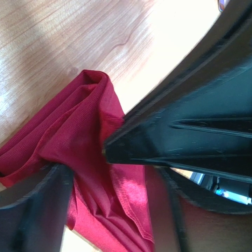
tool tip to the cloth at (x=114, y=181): 2.1 cm
